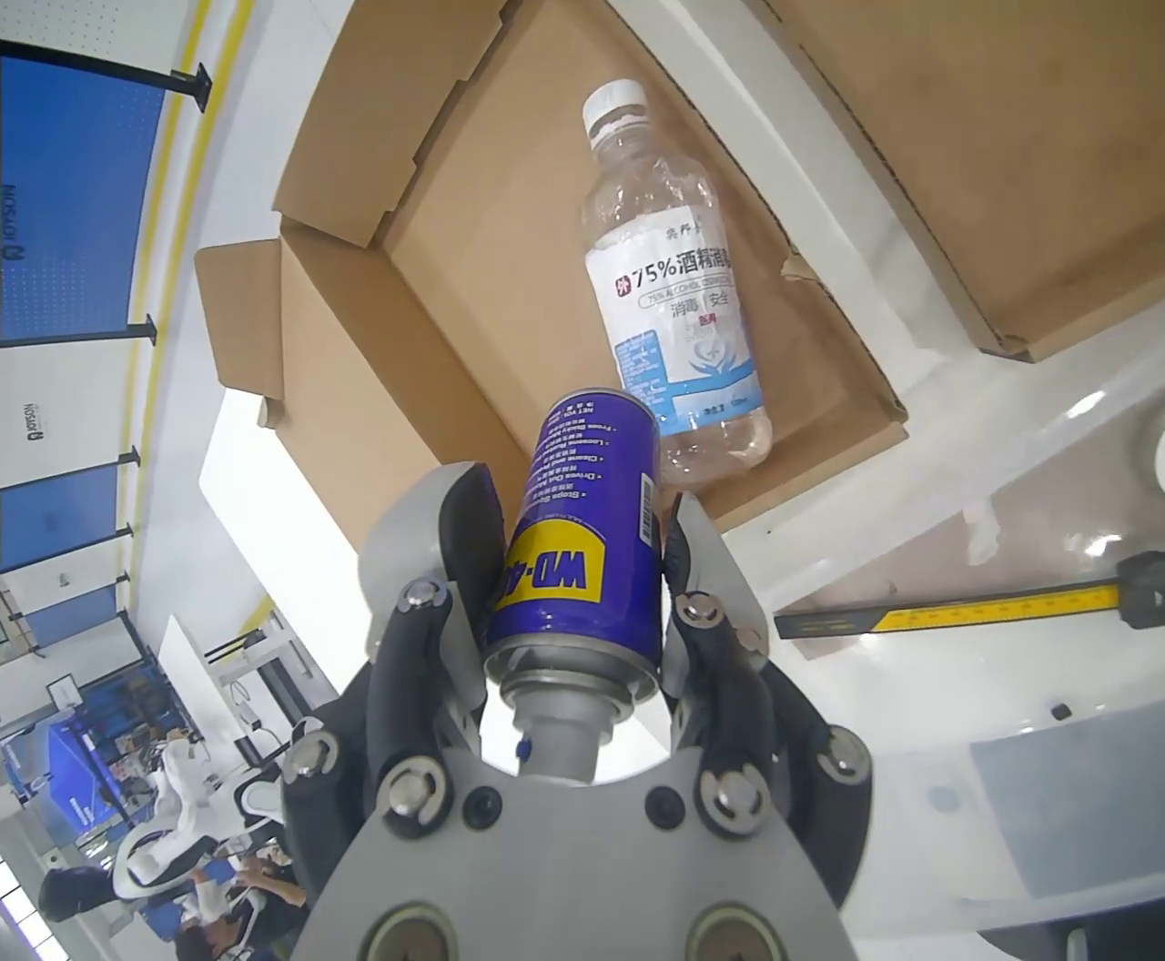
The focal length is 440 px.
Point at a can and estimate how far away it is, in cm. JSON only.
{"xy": [593, 435], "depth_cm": 13.5}
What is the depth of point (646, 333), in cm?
18.9
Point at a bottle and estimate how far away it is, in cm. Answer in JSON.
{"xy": [669, 273], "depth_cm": 17.8}
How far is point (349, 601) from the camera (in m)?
0.54
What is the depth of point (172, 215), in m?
1.92
